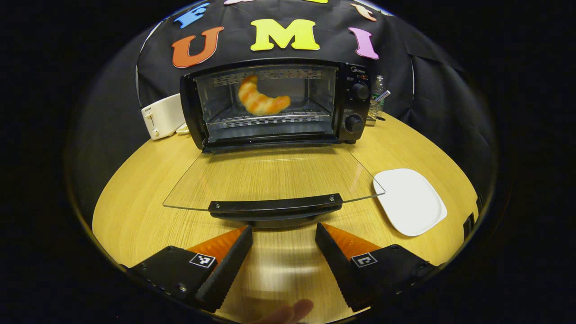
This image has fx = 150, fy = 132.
Between pixel (353, 249) and pixel (390, 218), the object deeper in the scene is pixel (390, 218).
distance from pixel (353, 249) to pixel (227, 110) is roughly 394 mm
From the viewpoint of this photo, pixel (242, 222) is 136 mm away.
Between pixel (352, 185) and pixel (240, 258), the more distant from the lens is pixel (352, 185).
The additional distance from the camera to pixel (227, 110), beyond pixel (177, 204), is 166 mm.
The distance separating pixel (390, 218) and pixel (177, 204) is roughly 291 mm.
Straight-line distance, pixel (242, 222) to pixel (240, 258): 49 mm.
